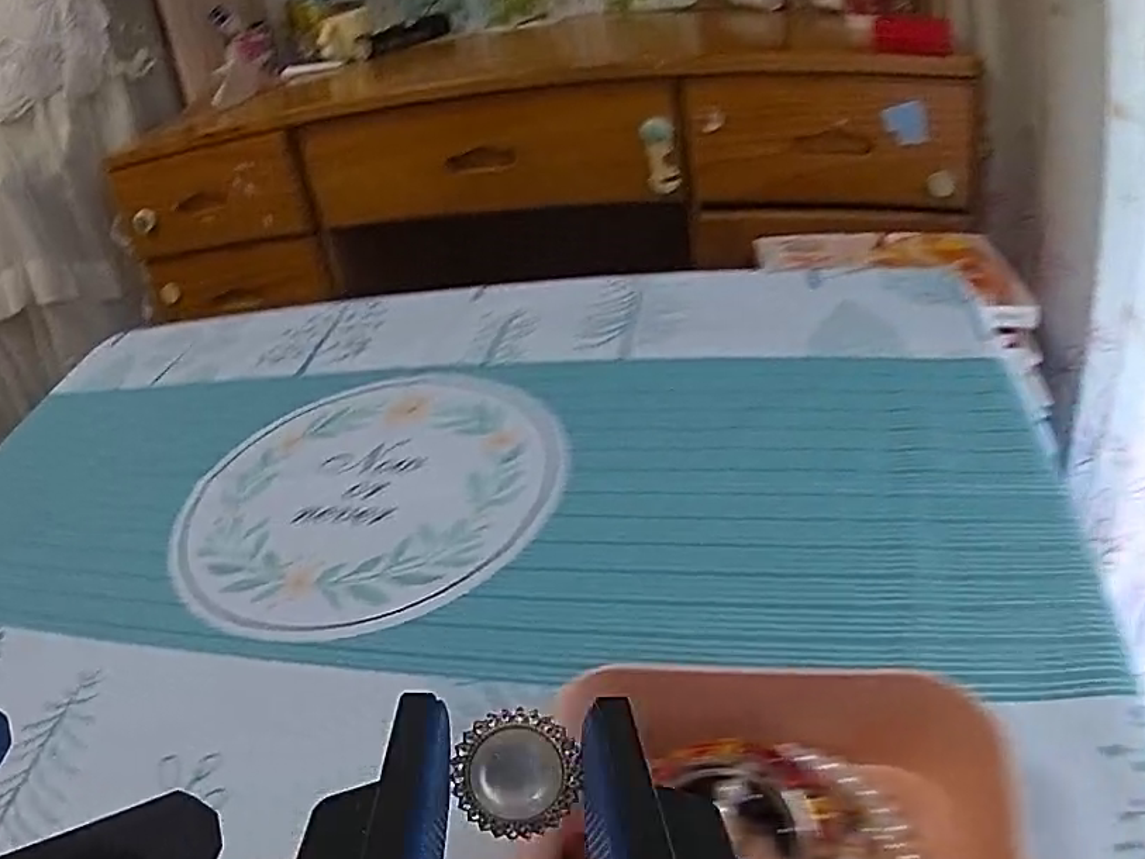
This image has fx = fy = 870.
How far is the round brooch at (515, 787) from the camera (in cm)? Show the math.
True size ≈ 1.9 cm
Edge pixels: (515, 710), (515, 838)
Size in the image = 838 - 710 = 128 px
Distance = focal length * true size / size in the image = 870 * 1.9 / 128 = 12.9 cm
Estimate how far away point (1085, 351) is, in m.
0.657
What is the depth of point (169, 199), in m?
1.119
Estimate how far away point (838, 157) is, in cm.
85.0
